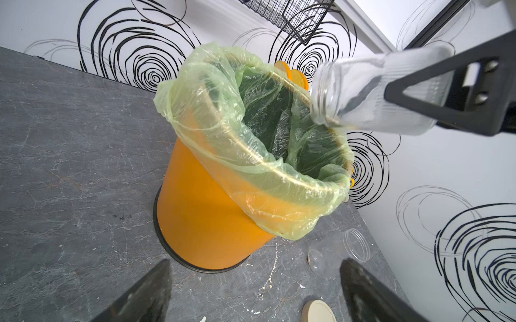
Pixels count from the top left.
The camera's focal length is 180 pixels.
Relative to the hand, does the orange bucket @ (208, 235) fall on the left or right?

Left.

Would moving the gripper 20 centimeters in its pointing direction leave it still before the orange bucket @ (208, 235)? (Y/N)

N.

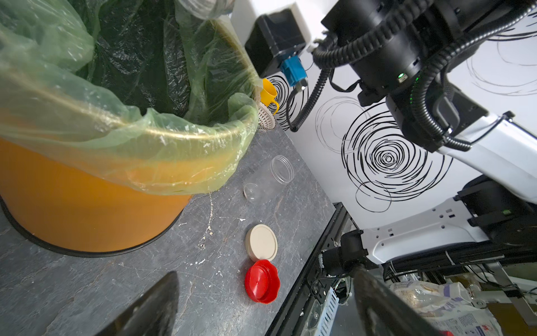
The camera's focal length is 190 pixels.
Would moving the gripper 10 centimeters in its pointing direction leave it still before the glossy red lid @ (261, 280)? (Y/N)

Y.

